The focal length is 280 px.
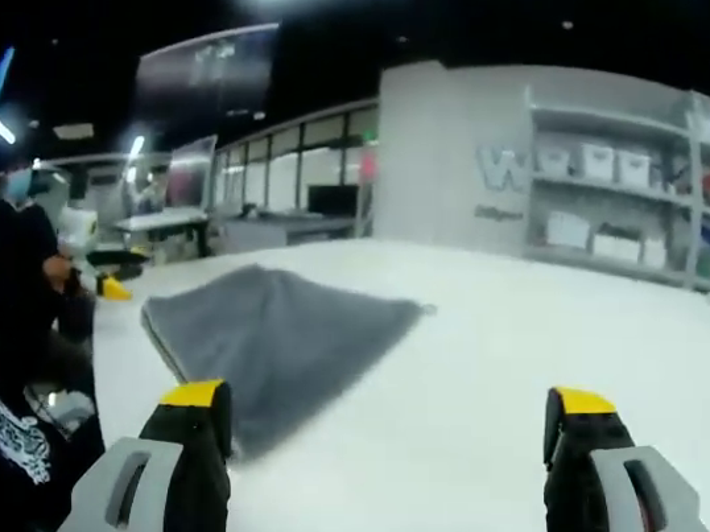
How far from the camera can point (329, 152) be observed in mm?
4281

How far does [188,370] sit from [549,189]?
2.82 meters

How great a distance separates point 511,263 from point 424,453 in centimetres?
88.2

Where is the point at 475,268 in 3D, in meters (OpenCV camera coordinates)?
(0.352, 0.009, 0.771)

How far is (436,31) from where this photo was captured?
1.99 meters

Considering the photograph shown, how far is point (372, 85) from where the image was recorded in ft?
10.81

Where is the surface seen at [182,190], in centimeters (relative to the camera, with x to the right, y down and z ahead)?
(-60.0, -25.4, 81.7)

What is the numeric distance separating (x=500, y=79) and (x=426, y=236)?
1.94m

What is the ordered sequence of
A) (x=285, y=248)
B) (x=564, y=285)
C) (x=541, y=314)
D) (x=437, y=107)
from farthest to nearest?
(x=437, y=107), (x=285, y=248), (x=564, y=285), (x=541, y=314)

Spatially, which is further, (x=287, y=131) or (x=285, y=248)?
(x=287, y=131)

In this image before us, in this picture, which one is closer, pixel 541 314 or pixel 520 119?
pixel 541 314

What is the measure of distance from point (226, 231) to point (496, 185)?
2.90 metres

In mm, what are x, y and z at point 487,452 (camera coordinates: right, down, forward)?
(96, 141, 160)

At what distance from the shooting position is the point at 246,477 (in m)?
0.14

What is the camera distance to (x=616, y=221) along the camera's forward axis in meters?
1.70

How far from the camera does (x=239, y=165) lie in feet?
18.00

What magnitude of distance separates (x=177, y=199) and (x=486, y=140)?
267.8 centimetres

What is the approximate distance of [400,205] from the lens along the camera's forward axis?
303.3cm

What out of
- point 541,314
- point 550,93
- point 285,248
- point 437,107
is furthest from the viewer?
point 437,107

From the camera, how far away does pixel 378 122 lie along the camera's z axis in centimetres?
301.4

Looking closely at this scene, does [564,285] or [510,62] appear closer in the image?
[564,285]

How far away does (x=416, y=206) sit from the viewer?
2939 mm

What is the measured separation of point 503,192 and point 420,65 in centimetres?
178.0
